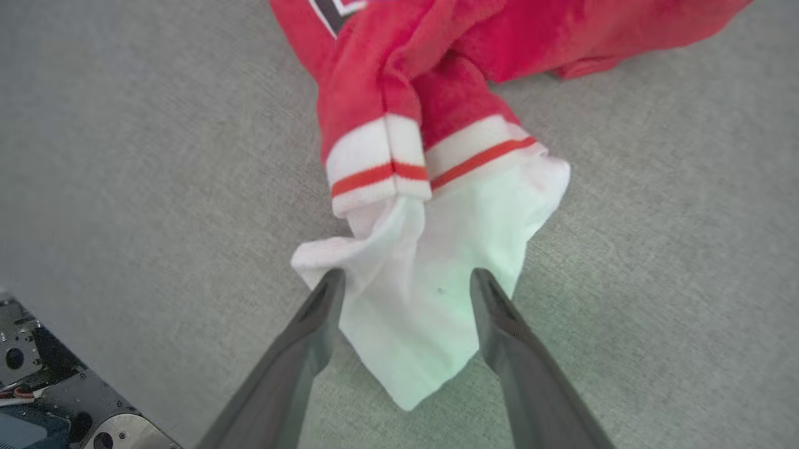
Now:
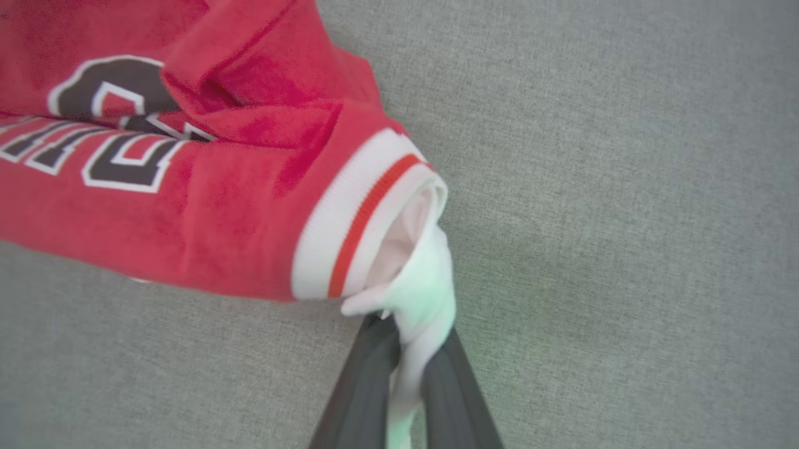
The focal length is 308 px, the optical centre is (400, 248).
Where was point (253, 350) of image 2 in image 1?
[552, 250]
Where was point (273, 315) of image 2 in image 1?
[587, 219]
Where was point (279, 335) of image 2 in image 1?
[587, 243]
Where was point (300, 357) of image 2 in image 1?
[602, 274]
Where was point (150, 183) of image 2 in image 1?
moved
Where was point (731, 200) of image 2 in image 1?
out of view
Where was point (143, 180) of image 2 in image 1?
moved
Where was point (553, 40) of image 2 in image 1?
out of view
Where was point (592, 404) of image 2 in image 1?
out of view
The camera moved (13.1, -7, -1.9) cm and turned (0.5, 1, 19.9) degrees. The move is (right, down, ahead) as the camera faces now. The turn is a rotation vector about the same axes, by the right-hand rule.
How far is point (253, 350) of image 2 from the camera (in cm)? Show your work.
In image 1: (552, 250)
Lens distortion: small
Without the rotation = (552, 250) rotated by (-0.5, -1, -19.9) degrees = (538, 202)
Shift in x = 538 - 253 = 285 px
Pixels from centre = 538 - 400 = 138 px
Depth = (focal length × move right - pixels from centre × move ahead) / shift = (308 × 13.1 - 138 × (-1.9)) / 285 = (4034.8 - (-262.2)) / 285 = 4297 / 285 = 15.1 cm
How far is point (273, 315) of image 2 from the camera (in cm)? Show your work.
In image 1: (587, 219)
Lens distortion: small
Without the rotation = (587, 219) rotated by (-0.5, -1, -19.9) degrees = (559, 162)
Shift in x = 559 - 273 = 286 px
Pixels from centre = 559 - 400 = 159 px
Depth = (focal length × move right - pixels from centre × move ahead) / shift = (308 × 13.1 - 159 × (-1.9)) / 286 = (4034.8 - (-302.1)) / 286 = 4336.9 / 286 = 15.2 cm
